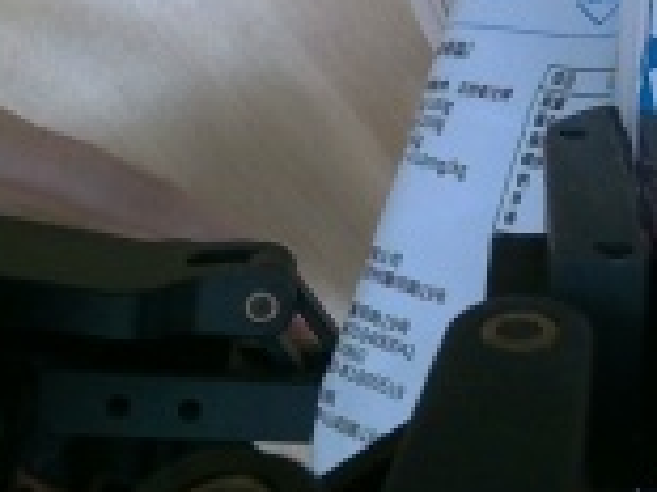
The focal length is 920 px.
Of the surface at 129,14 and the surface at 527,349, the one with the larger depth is the surface at 129,14.
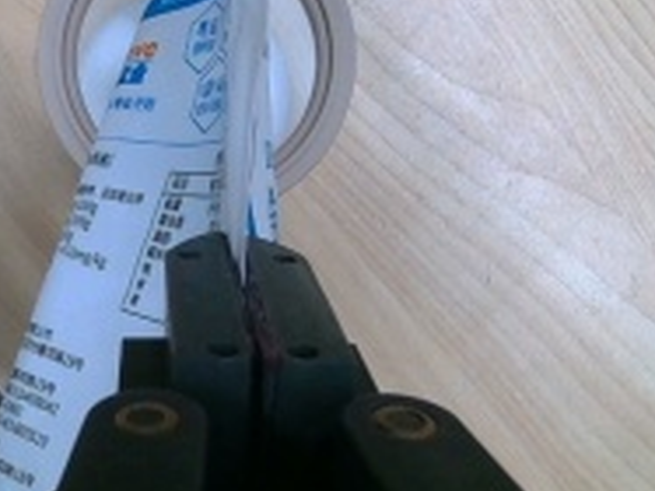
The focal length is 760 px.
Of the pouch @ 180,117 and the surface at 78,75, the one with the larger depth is the surface at 78,75.
